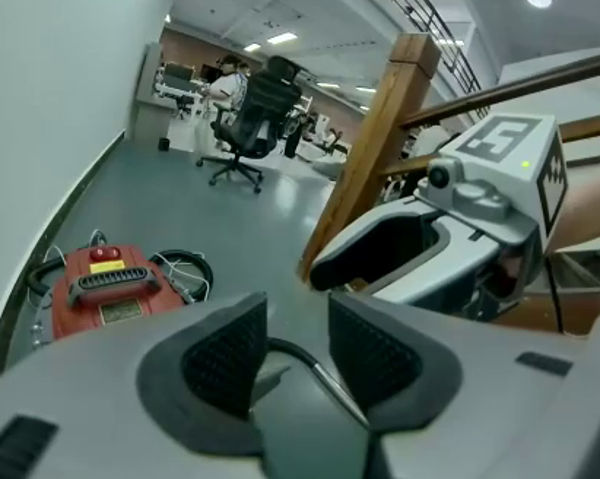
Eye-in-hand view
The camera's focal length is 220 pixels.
farther-by pixel x=454, y=79 vs the office chair seen at x=250, y=124 (feet)	5
farther-by pixel x=231, y=149 vs pixel x=172, y=213 (feet)	2
farther-by pixel x=251, y=60 vs pixel x=286, y=311 (feet)	11
farther-by pixel x=310, y=332 vs pixel x=437, y=273 (feet)	3
